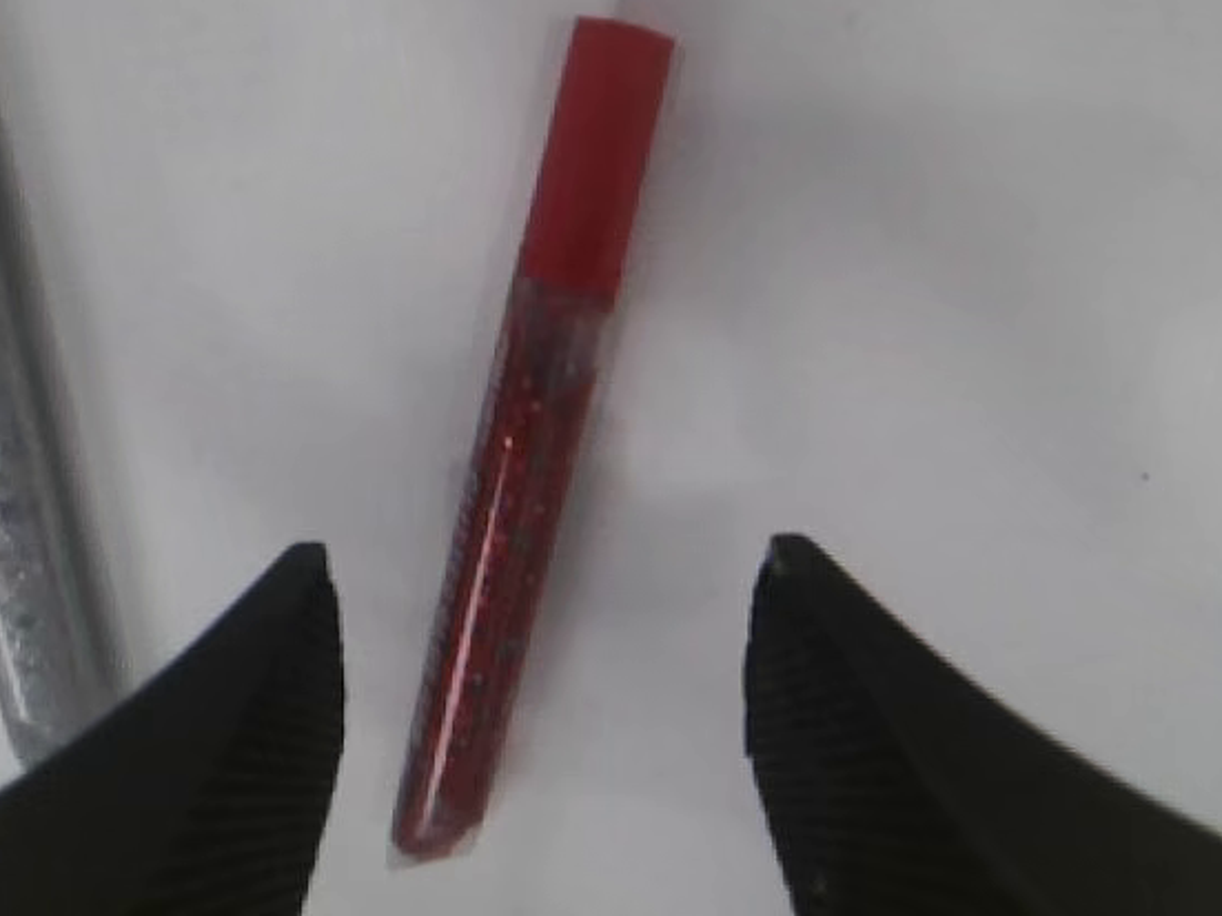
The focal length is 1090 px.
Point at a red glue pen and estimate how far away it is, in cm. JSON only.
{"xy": [615, 74], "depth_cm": 12.9}
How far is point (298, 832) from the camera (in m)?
0.10
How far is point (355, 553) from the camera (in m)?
0.17
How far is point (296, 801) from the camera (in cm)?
10.0
